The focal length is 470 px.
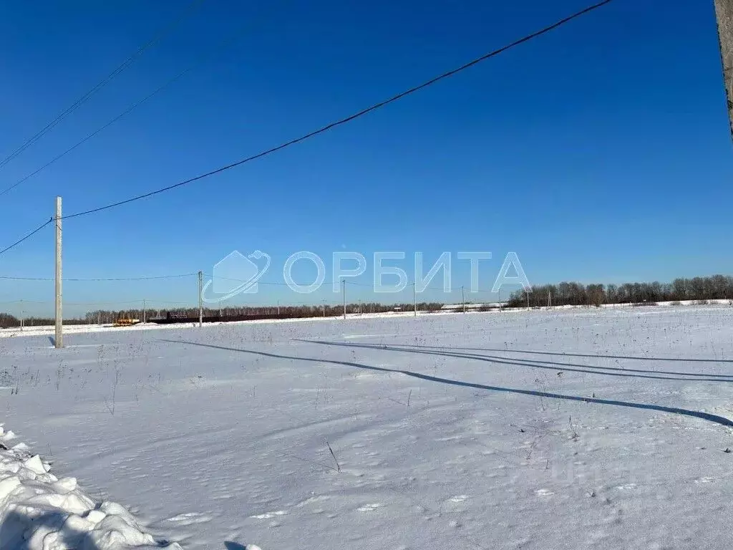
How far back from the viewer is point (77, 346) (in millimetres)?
21672

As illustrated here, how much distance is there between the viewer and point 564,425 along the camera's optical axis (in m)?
5.54

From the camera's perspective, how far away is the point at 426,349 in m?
15.8

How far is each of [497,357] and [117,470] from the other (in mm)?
10098

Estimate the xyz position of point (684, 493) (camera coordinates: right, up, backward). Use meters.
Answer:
(2.40, -1.65, -3.56)

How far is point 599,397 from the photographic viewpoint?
704 cm

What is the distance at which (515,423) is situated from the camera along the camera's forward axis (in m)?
5.75

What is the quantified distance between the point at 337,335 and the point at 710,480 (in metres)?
22.1

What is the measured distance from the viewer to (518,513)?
3.37 m

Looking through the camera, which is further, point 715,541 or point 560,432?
point 560,432

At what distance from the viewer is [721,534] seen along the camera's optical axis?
115 inches

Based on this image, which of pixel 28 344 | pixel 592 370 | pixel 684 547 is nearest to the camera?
pixel 684 547

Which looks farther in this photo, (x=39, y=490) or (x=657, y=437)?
(x=657, y=437)

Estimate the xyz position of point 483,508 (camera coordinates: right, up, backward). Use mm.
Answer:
(860, -1718, -3465)

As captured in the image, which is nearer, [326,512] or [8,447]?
[326,512]

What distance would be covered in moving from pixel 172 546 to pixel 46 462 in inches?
122

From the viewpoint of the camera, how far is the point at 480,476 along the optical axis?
4.11 m

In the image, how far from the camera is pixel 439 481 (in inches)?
159

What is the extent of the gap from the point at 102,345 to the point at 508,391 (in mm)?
20381

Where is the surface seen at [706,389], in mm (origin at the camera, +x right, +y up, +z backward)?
(5074, -1716, -7043)

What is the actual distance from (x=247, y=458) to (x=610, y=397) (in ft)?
17.4

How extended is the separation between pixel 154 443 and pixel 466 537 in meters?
4.14

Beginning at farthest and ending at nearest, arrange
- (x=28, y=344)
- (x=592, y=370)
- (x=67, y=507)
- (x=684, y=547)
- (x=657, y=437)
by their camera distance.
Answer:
(x=28, y=344)
(x=592, y=370)
(x=657, y=437)
(x=67, y=507)
(x=684, y=547)
